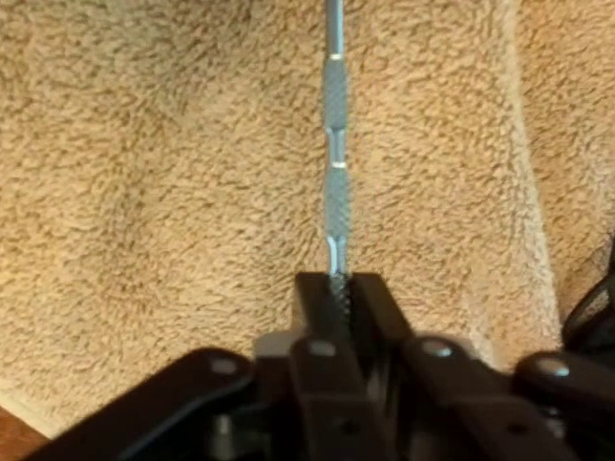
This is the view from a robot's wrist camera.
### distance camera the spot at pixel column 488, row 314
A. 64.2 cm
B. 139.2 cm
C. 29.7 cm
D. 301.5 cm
C. 29.7 cm

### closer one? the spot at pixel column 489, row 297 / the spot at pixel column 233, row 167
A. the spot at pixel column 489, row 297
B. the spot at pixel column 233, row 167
B. the spot at pixel column 233, row 167

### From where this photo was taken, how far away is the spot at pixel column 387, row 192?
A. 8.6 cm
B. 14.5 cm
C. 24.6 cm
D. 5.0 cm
C. 24.6 cm

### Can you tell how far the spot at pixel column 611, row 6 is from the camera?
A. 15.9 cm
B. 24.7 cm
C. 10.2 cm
B. 24.7 cm

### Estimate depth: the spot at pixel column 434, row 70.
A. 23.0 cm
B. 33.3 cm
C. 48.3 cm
A. 23.0 cm

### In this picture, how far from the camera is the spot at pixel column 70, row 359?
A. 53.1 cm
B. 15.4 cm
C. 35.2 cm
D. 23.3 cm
D. 23.3 cm

